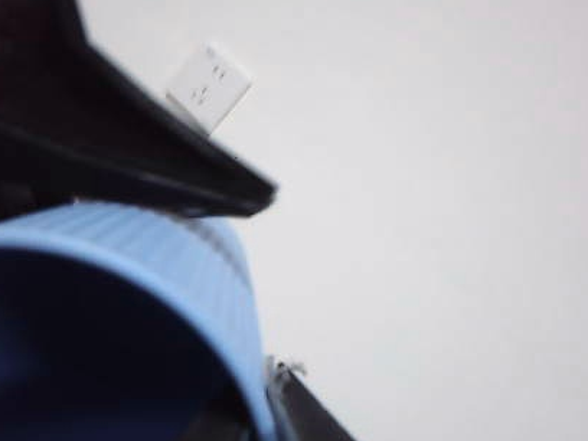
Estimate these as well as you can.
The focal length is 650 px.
Along the camera's viewing axis, point (414, 208) is 67.5 cm out.
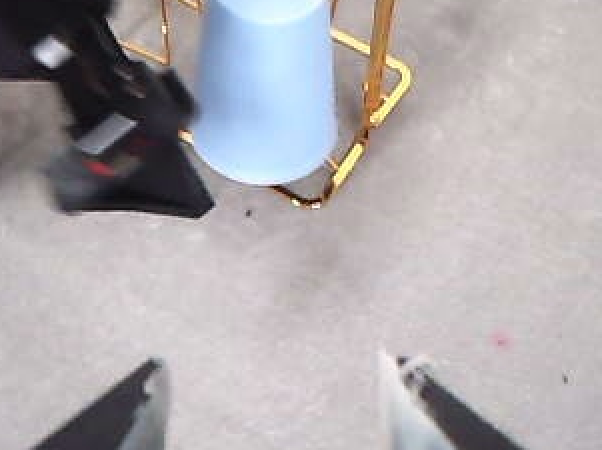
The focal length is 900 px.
Along the camera's viewing axis, point (189, 359) is 47.3 cm out.
